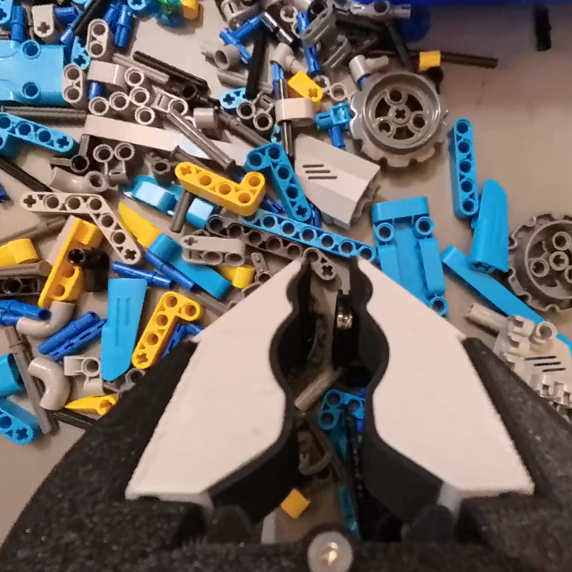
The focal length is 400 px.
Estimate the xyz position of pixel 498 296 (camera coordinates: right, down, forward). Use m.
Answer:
(0.084, 0.004, 0.147)

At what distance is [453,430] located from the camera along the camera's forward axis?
0.068 metres

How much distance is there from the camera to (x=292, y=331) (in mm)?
102

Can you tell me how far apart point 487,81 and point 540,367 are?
0.121 meters

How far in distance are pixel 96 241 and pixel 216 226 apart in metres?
0.046

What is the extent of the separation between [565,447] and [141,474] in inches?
2.86

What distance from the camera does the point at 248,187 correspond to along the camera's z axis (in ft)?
0.502

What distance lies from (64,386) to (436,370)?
143mm

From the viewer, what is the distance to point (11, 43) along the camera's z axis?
174 mm

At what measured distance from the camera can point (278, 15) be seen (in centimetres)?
16.9

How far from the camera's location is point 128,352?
15.8cm

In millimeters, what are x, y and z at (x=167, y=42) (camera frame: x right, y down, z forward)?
(-47, -100, 176)

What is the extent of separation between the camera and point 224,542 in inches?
2.20

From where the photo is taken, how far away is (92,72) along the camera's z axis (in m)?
0.171

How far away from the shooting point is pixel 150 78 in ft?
0.564

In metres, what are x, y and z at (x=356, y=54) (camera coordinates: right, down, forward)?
(0.030, -0.093, 0.162)
